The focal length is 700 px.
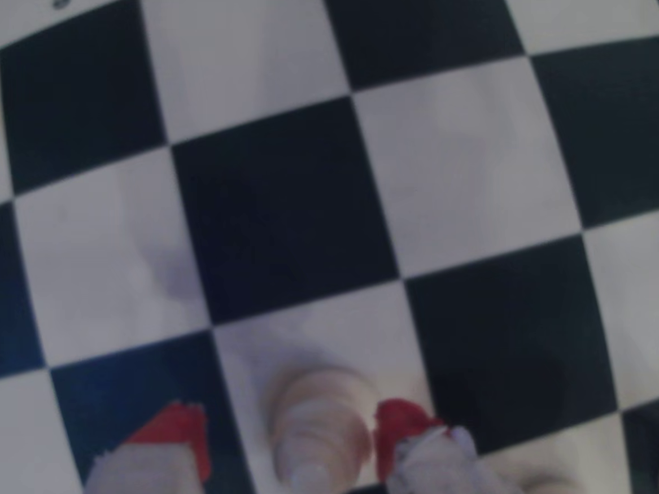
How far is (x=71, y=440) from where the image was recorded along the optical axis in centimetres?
13.0

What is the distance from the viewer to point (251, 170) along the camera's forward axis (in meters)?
0.133

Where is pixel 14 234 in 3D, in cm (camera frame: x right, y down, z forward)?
(-6.6, -0.3, 13.4)

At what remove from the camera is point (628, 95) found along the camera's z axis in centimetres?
13.0

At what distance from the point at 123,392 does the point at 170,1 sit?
0.082 m

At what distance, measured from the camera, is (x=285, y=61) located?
13.4cm

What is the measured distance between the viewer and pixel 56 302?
0.435ft

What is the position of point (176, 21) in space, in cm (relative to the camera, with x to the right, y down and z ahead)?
(-3.2, -4.8, 13.6)

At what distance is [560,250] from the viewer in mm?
128

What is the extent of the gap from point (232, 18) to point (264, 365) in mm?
70

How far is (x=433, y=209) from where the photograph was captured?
13.0 centimetres

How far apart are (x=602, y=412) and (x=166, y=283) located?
90 mm

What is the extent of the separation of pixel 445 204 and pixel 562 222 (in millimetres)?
23

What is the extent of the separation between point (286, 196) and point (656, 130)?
7.8 centimetres

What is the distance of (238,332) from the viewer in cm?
13.0

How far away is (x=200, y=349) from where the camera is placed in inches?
5.14

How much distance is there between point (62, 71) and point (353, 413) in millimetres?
93

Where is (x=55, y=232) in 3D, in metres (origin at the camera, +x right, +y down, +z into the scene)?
(-0.056, -0.003, 0.134)
